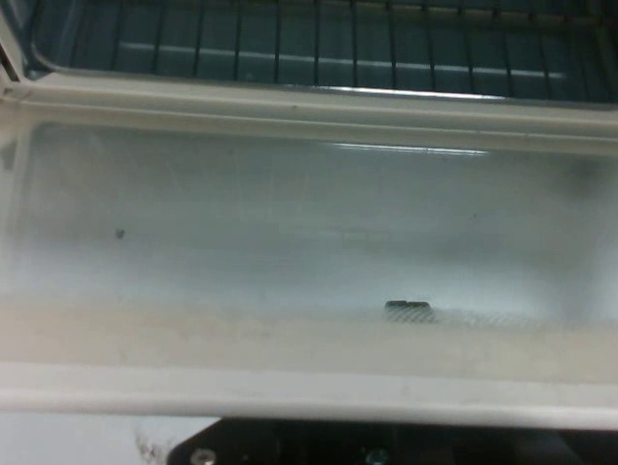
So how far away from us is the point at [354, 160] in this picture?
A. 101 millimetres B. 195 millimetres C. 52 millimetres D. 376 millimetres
D

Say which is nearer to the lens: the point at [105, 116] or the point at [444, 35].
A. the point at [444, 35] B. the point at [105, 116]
B

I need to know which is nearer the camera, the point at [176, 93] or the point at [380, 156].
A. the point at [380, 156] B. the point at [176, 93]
B

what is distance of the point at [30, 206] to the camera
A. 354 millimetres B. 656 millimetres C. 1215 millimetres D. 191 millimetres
A

